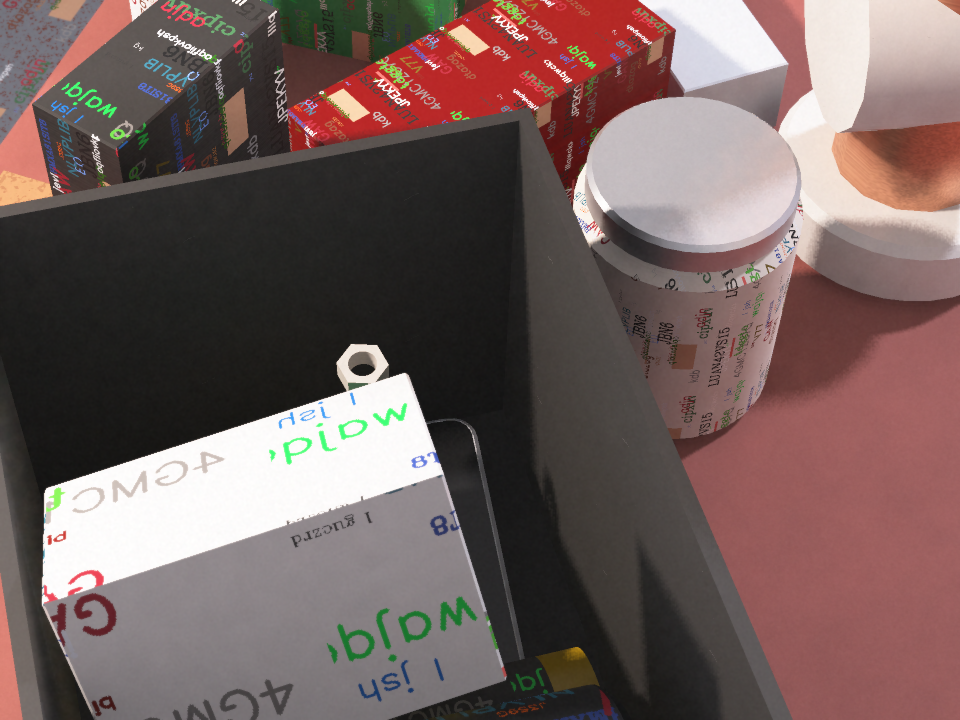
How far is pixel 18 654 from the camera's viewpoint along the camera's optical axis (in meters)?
0.515

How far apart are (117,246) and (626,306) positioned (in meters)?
0.194

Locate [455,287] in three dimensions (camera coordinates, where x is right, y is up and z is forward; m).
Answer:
(-0.009, 0.027, 0.708)

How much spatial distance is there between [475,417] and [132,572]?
0.943 ft

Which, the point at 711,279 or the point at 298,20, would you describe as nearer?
the point at 711,279

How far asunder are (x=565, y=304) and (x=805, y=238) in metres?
0.220

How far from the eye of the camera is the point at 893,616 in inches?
28.57

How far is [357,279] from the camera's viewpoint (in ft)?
2.260

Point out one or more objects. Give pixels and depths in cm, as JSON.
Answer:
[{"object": "box", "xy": [271, 572], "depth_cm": 51.3}, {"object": "nut", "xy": [361, 357], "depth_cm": 67.1}]

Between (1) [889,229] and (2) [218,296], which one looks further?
(1) [889,229]

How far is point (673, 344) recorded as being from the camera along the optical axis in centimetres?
72.0

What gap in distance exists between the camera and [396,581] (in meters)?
0.522

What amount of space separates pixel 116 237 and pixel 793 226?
254 millimetres

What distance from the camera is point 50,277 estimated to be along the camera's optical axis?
64.2 centimetres

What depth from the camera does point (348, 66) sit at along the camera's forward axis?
2.981 feet

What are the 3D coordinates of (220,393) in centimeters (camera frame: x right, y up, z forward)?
(-9.9, -1.3, 71.8)

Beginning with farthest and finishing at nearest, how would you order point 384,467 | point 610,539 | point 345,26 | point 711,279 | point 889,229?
point 345,26, point 889,229, point 711,279, point 610,539, point 384,467

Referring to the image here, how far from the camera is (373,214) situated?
66.4 cm
